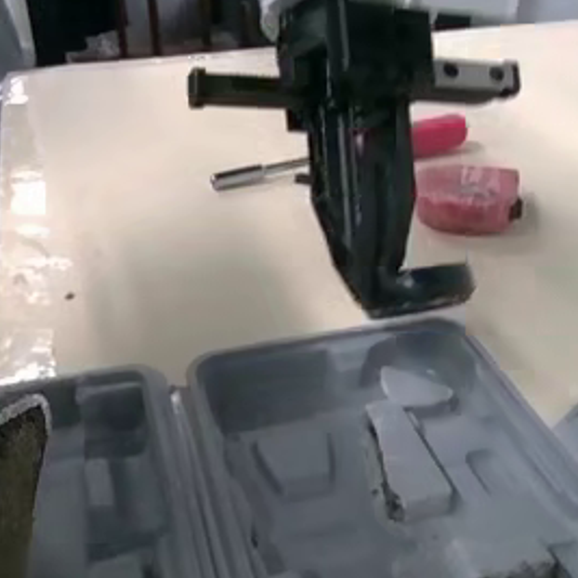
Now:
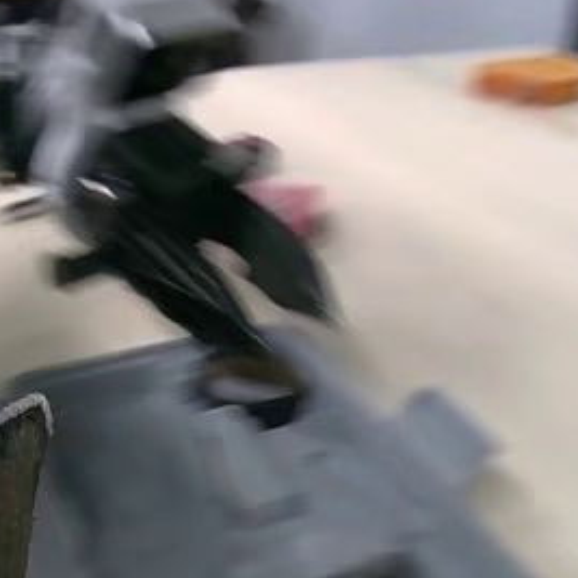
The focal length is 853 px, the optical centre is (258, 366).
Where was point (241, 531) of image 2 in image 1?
[404, 525]
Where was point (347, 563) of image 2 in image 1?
[503, 568]
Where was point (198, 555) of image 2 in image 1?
[362, 543]
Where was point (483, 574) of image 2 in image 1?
out of view
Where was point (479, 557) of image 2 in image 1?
out of view
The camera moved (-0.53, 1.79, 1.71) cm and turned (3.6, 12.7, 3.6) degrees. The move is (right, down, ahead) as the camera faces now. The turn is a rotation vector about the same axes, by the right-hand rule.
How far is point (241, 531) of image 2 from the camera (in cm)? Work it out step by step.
Match in image 1: (404, 525)
Lens distortion: small
With the camera's turn undone = (404, 525) rotated by (-3.6, -12.7, -3.6) degrees = (226, 575)
Shift in y = 575 - 531 = 44 px
Pixels from centre = 575 - 366 = 209 px
Depth = (focal length * move down - pixels from centre * move ahead) / shift = (853 * 1.79 - 209 * 1.71) / 44 = (1526.87 - 357.39) / 44 = 1169.48 / 44 = 26.6 cm
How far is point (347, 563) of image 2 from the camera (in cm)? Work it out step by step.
Match in image 1: (503, 568)
Lens distortion: small
With the camera's turn undone = (503, 568) rotated by (-3.6, -12.7, -3.6) degrees = (323, 607)
Shift in y = 607 - 563 = 44 px
Pixels from centre = 607 - 366 = 241 px
Depth = (focal length * move down - pixels from centre * move ahead) / shift = (853 * 1.79 - 241 * 1.71) / 44 = (1526.87 - 412.11) / 44 = 1114.76 / 44 = 25.3 cm
